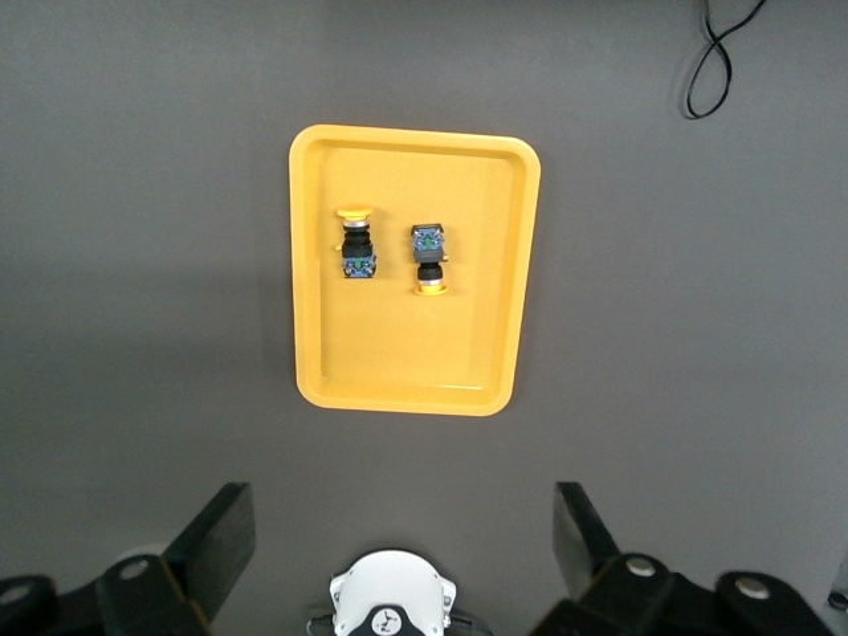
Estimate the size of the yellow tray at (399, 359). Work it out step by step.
Physical span ≈ 33.4 cm
Opposite edges: (401, 411), (416, 132)
Span in pixels = sqrt((416 - 401)^2 + (411 - 132)^2) = 279 px
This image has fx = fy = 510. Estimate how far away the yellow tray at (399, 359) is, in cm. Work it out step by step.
Depth = focal length * physical span / span in pixels = 510 * 33.4 / 279 = 61.1 cm
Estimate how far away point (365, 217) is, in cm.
56.0
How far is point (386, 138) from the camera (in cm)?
53.2
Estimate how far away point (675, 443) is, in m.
0.689
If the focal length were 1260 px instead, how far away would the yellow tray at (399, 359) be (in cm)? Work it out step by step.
Depth = focal length * physical span / span in pixels = 1260 * 33.4 / 279 = 150.8 cm
